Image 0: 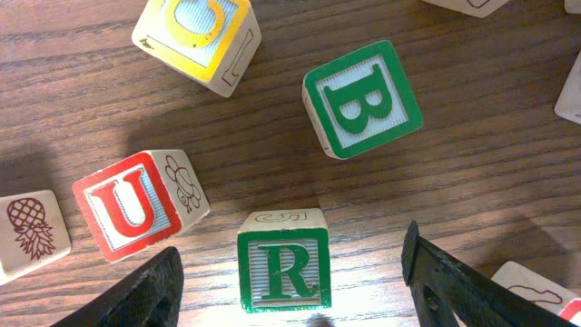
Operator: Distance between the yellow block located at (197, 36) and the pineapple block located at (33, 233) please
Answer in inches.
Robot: 3.9 in
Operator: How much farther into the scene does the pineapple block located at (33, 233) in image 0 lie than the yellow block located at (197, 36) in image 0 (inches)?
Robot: 0.8 in
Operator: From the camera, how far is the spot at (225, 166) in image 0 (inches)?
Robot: 4.9 in
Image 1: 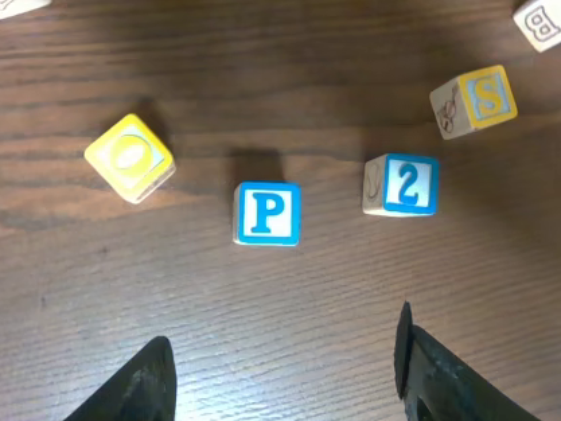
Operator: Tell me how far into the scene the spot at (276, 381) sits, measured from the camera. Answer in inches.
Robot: 9.3 in
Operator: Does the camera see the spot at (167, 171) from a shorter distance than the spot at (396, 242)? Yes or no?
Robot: Yes
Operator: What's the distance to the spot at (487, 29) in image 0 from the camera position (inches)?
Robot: 4.7 in
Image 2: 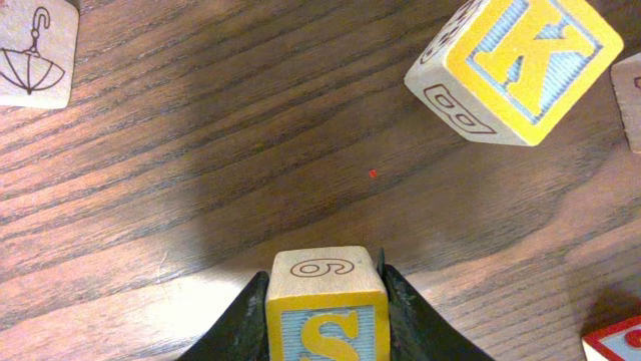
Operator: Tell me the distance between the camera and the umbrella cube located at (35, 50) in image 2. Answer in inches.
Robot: 3.2 in
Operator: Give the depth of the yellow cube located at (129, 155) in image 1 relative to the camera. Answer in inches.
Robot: 7.8 in
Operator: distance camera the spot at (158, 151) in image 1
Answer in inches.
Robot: 7.9 in
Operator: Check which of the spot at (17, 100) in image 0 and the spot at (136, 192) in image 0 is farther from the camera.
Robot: The spot at (17, 100) in image 0
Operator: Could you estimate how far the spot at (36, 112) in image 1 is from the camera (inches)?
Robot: 8.7 in
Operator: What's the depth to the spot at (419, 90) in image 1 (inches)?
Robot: 10.3 in
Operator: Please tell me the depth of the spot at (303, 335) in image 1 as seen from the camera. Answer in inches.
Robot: 9.4 in
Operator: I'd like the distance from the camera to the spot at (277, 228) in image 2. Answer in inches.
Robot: 4.1 in
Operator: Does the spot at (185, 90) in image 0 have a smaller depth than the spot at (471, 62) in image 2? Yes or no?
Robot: No
